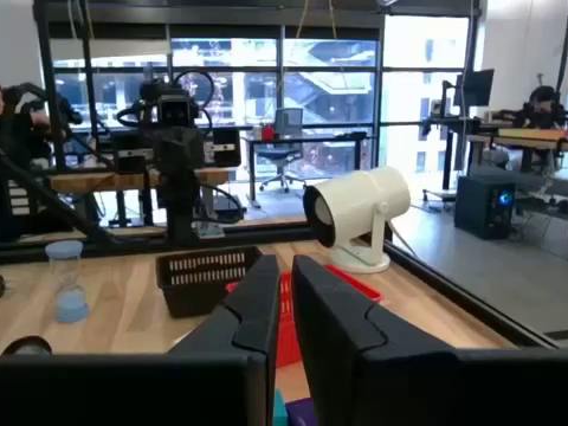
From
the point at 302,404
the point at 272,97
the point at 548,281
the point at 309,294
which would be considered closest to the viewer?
the point at 309,294

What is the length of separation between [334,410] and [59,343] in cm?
46.7

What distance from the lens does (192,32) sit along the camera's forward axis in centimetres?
395.7

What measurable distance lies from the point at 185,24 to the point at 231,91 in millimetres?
824

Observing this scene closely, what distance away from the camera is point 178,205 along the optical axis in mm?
718

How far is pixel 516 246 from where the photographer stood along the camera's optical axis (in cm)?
307.4

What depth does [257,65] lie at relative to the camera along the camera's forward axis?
421.0 centimetres

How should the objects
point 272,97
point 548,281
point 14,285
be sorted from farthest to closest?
1. point 272,97
2. point 548,281
3. point 14,285

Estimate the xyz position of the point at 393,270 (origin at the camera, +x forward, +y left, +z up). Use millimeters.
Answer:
(651, -178, -94)

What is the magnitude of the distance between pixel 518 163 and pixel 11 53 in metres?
4.463

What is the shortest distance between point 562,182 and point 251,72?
9.872 ft

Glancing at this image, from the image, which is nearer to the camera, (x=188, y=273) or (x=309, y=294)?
(x=309, y=294)

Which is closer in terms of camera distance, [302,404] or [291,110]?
[302,404]

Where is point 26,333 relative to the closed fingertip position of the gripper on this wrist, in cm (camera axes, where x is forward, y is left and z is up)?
(34.4, 32.1, -13.2)

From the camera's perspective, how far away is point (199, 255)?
0.584 m

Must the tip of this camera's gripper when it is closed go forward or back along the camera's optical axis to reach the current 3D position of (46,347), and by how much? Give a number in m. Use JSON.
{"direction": "forward", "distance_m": 0.267}

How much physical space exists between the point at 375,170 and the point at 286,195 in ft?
11.249

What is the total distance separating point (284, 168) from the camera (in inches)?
171.34

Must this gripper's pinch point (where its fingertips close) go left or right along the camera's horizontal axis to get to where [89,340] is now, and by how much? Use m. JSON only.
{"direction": "left", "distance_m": 0.235}

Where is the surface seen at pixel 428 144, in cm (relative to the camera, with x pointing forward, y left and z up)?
(465.2, -168.7, 80.0)

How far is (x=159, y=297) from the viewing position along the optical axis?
1.816 ft

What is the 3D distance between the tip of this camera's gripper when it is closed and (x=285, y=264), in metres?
0.569

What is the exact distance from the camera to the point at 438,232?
3.416 metres

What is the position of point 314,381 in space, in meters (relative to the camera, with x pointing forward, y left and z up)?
(0.086, -0.006, -0.037)

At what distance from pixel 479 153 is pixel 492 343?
141.13 inches

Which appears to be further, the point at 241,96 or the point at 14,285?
the point at 241,96

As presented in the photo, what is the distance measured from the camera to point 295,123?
13.806 ft
